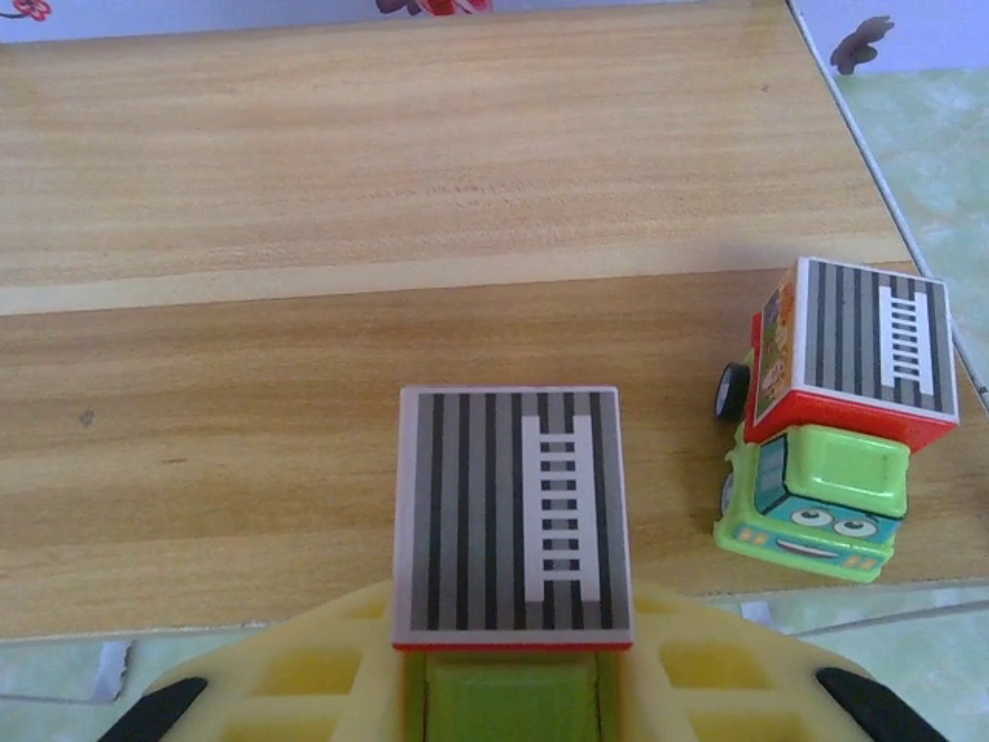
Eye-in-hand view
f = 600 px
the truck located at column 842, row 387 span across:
4.1 cm
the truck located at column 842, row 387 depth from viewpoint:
9.8 cm
